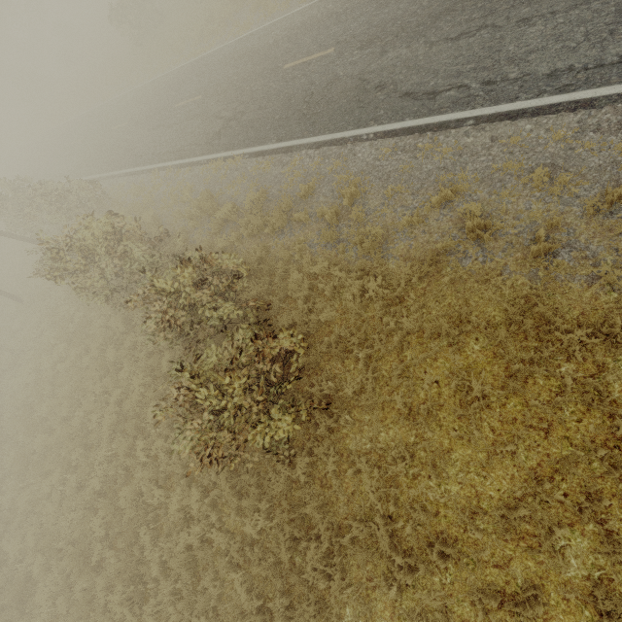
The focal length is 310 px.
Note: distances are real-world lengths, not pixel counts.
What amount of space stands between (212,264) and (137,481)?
241 inches

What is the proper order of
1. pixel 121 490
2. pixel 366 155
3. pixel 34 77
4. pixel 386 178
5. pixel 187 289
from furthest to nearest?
1. pixel 34 77
2. pixel 121 490
3. pixel 366 155
4. pixel 386 178
5. pixel 187 289

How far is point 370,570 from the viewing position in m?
5.31

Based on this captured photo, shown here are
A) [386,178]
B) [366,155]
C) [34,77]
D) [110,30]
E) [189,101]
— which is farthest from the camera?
[34,77]

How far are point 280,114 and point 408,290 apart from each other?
8247 mm

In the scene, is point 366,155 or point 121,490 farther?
point 121,490

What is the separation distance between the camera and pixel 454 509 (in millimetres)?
5023

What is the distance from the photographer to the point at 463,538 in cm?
484

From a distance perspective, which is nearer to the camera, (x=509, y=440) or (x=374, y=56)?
(x=509, y=440)

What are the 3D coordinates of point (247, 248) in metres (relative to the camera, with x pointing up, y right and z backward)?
(1.96, -1.99, -9.73)

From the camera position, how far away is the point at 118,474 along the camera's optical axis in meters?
8.91

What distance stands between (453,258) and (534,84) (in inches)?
159

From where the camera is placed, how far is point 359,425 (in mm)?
6242

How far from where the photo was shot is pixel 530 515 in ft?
15.0

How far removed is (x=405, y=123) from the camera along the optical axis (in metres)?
7.88

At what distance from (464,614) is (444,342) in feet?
13.5

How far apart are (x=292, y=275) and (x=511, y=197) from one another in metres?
4.93

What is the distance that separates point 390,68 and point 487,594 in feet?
38.2

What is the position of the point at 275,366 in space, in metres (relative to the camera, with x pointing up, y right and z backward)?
(-1.09, -0.69, -6.08)

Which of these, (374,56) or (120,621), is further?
(374,56)

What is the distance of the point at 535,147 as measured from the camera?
6180 mm

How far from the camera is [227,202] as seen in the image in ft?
34.1
